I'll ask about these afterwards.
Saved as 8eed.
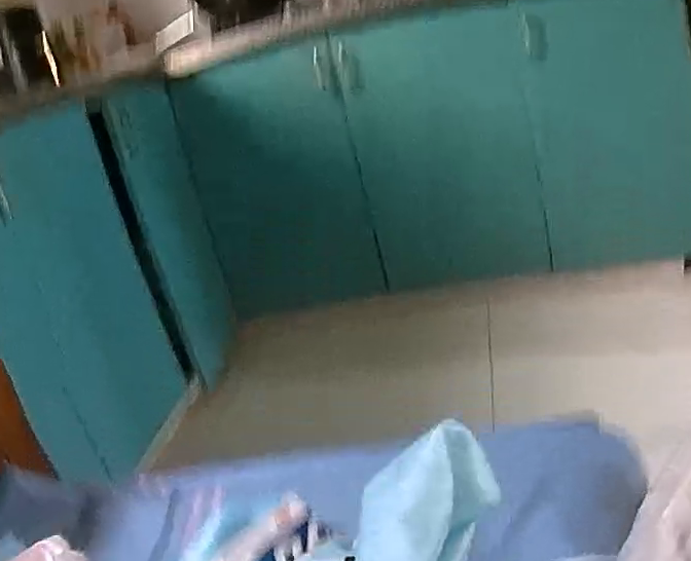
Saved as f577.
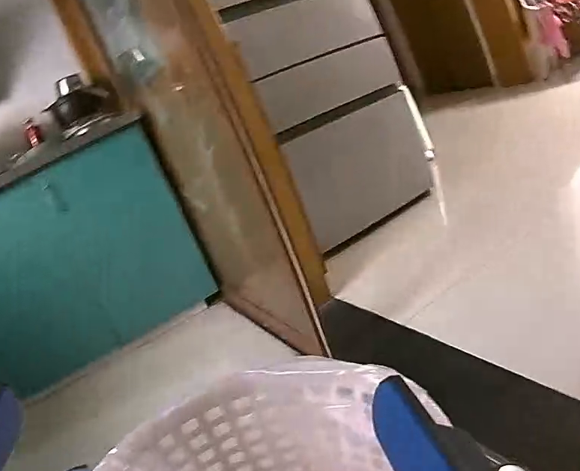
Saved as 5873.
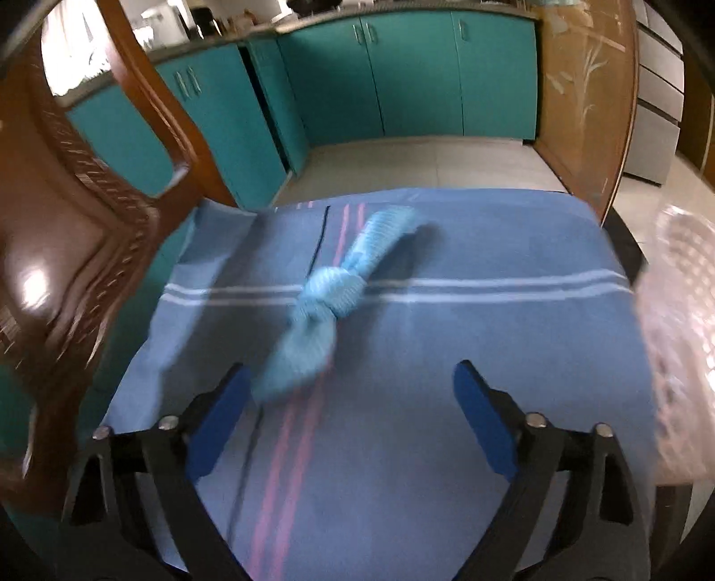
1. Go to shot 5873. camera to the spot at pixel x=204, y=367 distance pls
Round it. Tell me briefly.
About 0.2 meters from the camera.
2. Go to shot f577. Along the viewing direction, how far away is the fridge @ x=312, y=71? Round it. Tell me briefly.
Somewhere near 1.7 meters.
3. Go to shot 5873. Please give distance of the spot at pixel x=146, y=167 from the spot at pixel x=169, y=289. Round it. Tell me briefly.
Straight line: 0.5 meters.
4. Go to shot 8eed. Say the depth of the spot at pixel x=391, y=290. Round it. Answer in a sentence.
The camera is 1.6 meters from the spot at pixel x=391, y=290.
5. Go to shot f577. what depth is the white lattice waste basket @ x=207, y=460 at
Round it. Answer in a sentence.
That's 0.4 meters.
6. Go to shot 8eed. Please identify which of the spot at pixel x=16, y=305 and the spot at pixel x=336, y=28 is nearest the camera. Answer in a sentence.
The spot at pixel x=16, y=305 is closest.
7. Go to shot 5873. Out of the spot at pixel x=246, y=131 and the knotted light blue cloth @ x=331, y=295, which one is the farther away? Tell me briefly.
Probably the spot at pixel x=246, y=131.
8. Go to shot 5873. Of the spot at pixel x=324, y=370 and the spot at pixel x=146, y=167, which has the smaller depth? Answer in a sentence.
Pretty sure it's the spot at pixel x=324, y=370.
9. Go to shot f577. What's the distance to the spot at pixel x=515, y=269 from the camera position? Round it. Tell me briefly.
About 1.3 meters from the camera.
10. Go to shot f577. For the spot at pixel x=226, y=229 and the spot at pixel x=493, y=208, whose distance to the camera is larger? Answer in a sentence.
The spot at pixel x=493, y=208 sits farther back.
